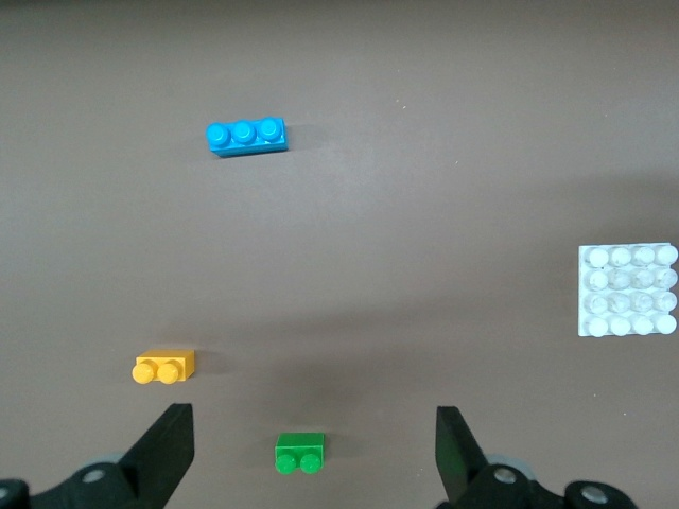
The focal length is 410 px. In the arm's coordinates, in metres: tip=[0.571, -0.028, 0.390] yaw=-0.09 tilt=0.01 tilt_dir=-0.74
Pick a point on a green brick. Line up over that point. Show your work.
Green brick: pixel (300, 453)
Where the gripper would land: (333, 277)
Offset right in the picture ~ -0.045 m
Offset up in the picture ~ -0.224 m
Picture right, in the arm's axes = (cos(yaw), sin(yaw)) = (cos(-0.09), sin(-0.09)) = (0.996, -0.090)
Picture up, in the arm's axes = (-sin(yaw), cos(yaw)) = (0.090, 0.996)
Move = offset right * picture right + offset up * picture up = -0.045 * (0.996, -0.090) + (-0.224) * (0.090, 0.996) = (-0.065, -0.219) m
Goal = tip + move = (0.571, -0.028) + (-0.065, -0.219) = (0.506, -0.247) m
Distance to move = sqrt((-0.065)**2 + (-0.219)**2) = 0.228 m
Lined up before the move (within 0.02 m)? 0.228 >= 0.02, so no
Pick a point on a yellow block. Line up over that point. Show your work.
Yellow block: pixel (166, 367)
Where the gripper would land: (333, 277)
Offset right in the picture ~ -0.210 m
Offset up in the picture ~ -0.102 m
Picture right, in the arm's axes = (cos(yaw), sin(yaw)) = (cos(-0.09), sin(-0.09)) = (0.996, -0.090)
Picture up, in the arm's axes = (-sin(yaw), cos(yaw)) = (0.090, 0.996)
Move = offset right * picture right + offset up * picture up = -0.210 * (0.996, -0.090) + (-0.102) * (0.090, 0.996) = (-0.218, -0.083) m
Goal = tip + move = (0.571, -0.028) + (-0.218, -0.083) = (0.353, -0.111) m
Distance to move = sqrt((-0.218)**2 + (-0.083)**2) = 0.233 m
Lined up before the move (within 0.02 m)? 0.233 >= 0.02, so no
